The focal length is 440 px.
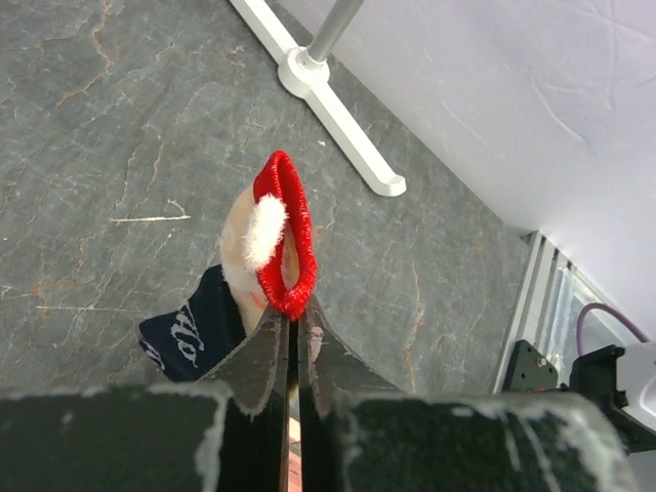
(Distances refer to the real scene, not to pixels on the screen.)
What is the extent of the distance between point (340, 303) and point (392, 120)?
0.30m

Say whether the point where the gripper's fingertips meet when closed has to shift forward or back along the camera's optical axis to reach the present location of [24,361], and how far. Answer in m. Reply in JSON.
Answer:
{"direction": "forward", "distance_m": 0.140}

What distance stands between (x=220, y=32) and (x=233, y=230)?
0.46m

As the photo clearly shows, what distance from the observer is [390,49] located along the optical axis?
616mm

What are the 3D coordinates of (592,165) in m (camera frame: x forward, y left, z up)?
(0.602, -0.348, 0.106)

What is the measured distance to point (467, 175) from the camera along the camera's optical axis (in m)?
0.69

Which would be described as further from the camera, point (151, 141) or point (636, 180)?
point (636, 180)

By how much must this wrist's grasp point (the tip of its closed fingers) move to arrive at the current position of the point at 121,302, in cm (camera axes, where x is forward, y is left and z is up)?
(19.0, 15.2, -2.6)

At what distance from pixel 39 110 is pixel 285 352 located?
385 mm

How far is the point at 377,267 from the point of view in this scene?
1.631 ft

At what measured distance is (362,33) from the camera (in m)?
0.62

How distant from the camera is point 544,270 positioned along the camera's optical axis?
66.9 centimetres

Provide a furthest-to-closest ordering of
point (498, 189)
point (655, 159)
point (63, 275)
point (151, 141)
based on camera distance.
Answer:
1. point (498, 189)
2. point (655, 159)
3. point (151, 141)
4. point (63, 275)

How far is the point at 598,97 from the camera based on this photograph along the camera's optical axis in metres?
0.55

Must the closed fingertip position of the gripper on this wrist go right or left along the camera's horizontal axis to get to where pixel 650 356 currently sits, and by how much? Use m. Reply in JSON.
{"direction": "right", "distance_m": 0.279}

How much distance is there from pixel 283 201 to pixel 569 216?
0.64 meters

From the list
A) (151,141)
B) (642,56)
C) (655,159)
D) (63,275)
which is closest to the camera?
(63,275)

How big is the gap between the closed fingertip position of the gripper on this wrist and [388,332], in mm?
337

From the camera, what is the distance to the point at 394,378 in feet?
1.47

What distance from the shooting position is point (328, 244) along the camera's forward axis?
474mm

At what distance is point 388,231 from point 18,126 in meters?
0.38

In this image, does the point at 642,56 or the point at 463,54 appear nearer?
the point at 642,56

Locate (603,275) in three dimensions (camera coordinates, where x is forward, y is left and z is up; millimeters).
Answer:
(706, -424, -45)

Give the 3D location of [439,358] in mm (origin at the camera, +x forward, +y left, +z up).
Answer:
(491, -121, -123)

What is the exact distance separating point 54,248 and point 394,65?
49.8 centimetres

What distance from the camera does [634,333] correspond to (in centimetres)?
72.8

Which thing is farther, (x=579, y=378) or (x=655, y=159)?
(x=655, y=159)
